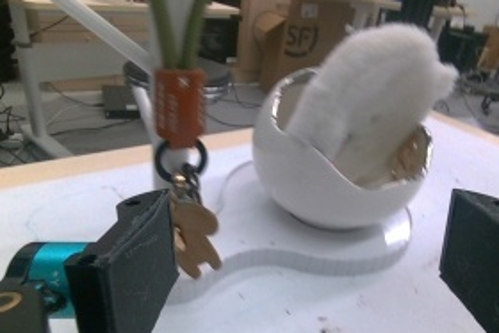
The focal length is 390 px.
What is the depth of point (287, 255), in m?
0.277
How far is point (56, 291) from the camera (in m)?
0.075
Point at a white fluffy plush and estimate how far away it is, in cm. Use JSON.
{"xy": [380, 81], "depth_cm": 23.2}
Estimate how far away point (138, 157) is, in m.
0.385
